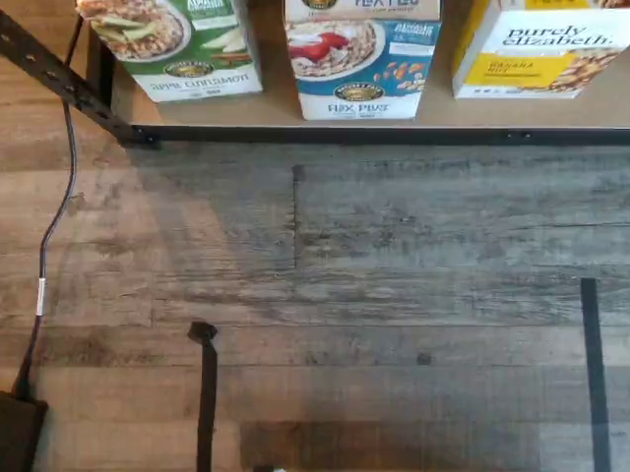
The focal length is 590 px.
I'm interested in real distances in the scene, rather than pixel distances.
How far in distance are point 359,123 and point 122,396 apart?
1.430 feet

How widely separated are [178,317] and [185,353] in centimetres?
4.5

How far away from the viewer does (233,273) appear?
73.7 cm

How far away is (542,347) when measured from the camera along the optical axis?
2.319 feet

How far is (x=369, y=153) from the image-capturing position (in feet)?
2.44

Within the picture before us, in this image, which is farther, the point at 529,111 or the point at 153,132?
the point at 153,132

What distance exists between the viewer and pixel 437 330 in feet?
2.35

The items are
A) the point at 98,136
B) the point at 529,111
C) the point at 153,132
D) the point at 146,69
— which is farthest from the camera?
the point at 98,136

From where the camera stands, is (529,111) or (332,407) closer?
(529,111)

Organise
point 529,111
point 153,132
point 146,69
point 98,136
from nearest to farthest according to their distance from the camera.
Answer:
point 146,69, point 529,111, point 153,132, point 98,136

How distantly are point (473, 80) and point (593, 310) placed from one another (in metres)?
0.31

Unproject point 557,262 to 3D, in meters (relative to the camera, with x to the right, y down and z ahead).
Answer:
(0.281, 0.018, 0.717)

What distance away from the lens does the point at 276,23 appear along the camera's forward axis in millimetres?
686

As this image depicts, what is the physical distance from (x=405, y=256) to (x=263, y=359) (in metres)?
0.21

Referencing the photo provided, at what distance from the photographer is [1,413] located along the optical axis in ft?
2.36

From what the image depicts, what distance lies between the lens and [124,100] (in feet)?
2.24

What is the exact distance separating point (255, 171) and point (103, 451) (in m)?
0.39

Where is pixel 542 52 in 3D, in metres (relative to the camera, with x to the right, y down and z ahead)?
(0.198, -0.175, 0.538)

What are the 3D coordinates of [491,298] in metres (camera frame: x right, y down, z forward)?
(0.203, 0.062, 0.716)

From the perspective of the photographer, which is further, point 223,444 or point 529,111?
point 223,444

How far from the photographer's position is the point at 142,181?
2.481 feet

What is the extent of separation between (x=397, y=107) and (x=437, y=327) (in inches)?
10.55

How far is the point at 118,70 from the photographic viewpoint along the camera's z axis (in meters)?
0.68
